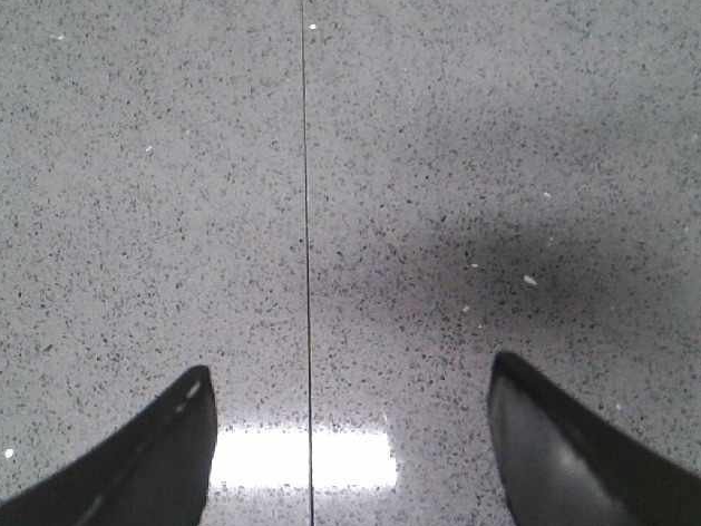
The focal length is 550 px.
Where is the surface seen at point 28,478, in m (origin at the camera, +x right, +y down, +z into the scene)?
(-0.183, 0.122, 0.316)

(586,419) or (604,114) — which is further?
(604,114)

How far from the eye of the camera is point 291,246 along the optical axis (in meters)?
0.318

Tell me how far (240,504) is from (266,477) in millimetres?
20

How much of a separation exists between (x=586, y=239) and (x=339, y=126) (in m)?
0.154

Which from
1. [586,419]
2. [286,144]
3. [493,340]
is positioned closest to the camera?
[586,419]

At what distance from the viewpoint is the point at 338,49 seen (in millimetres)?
330

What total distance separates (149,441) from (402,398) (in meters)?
0.232

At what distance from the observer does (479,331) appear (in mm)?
303

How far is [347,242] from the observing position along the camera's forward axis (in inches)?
12.42

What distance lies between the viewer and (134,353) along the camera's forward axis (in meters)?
0.319

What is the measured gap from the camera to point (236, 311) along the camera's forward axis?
0.316 metres

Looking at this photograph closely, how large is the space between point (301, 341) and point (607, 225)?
0.595 ft

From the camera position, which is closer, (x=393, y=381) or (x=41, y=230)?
(x=393, y=381)

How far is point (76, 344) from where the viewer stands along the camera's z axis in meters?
0.322

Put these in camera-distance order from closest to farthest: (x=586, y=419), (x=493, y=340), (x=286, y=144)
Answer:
(x=586, y=419) < (x=493, y=340) < (x=286, y=144)

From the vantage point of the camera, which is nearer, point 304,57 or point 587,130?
point 587,130

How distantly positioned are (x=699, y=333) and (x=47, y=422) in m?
0.362

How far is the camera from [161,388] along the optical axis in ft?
1.033

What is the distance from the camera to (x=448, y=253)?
31.0cm

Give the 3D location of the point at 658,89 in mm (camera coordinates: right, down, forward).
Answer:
(173, -97, 310)

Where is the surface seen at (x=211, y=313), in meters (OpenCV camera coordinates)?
(-0.080, 0.029, 0.317)

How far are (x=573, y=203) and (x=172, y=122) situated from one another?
240mm
